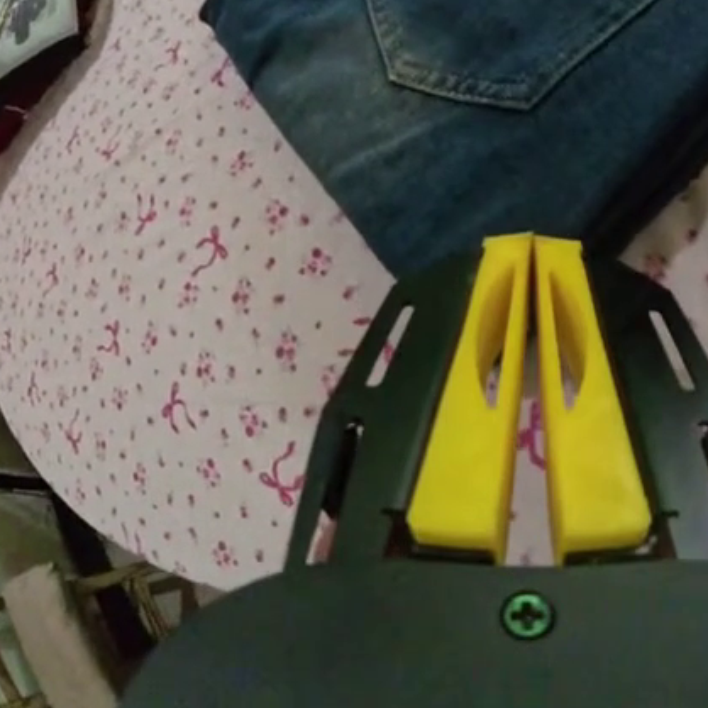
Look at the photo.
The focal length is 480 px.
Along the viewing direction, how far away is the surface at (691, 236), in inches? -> 7.3 in
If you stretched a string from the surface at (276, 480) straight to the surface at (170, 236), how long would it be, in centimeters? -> 20.2 cm
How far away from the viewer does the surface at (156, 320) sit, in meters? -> 0.374 m
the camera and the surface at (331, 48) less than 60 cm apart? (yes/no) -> yes
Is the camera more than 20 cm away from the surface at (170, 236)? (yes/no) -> yes
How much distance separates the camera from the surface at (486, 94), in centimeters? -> 21.4 cm
